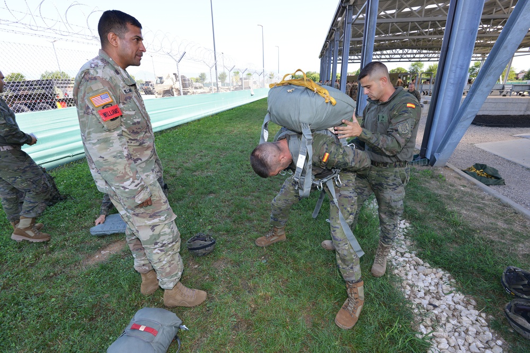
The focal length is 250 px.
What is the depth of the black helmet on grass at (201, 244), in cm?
287.3
